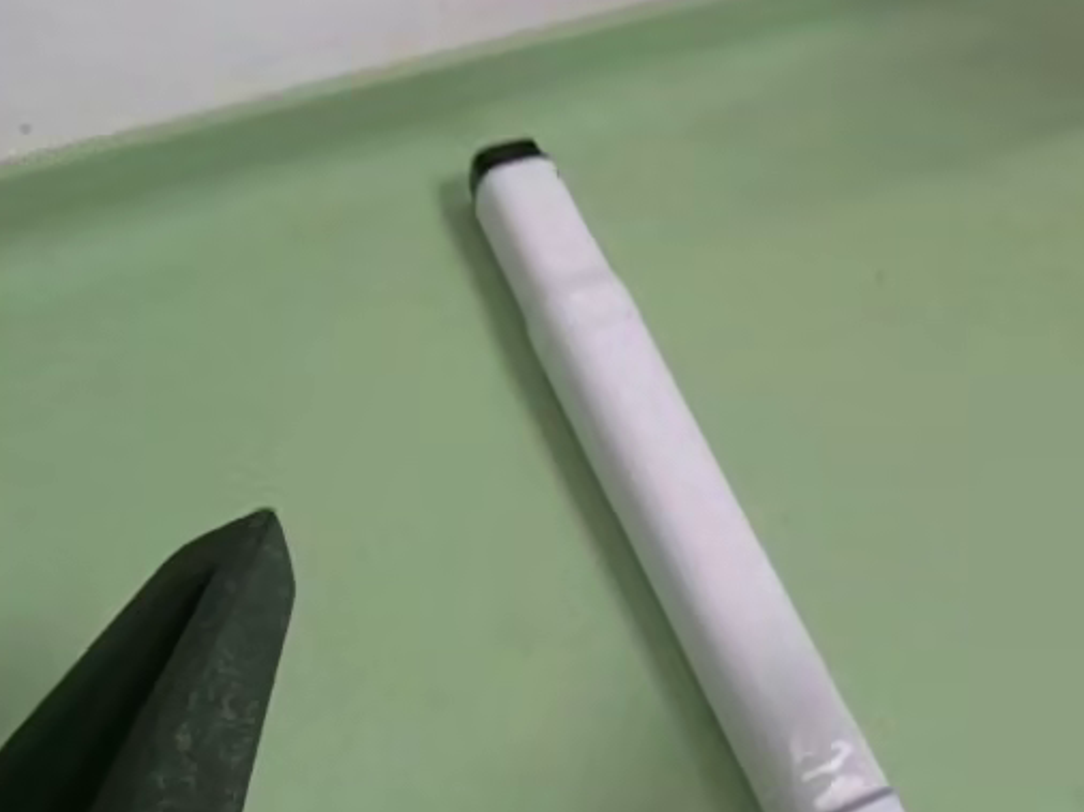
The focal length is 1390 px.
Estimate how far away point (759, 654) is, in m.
0.188
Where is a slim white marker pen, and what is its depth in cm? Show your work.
Location: (832, 808)
Edge pixels: (678, 636), (778, 583)
Size in pixels = sqrt((778 - 678)**2 + (636 - 583)**2) = 113 px
True size ~ 1.6 cm
Distance from the camera = focal length * true size / size in pixels = 1390 * 1.6 / 113 = 19.7 cm
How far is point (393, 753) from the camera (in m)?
0.189
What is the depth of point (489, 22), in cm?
24.4
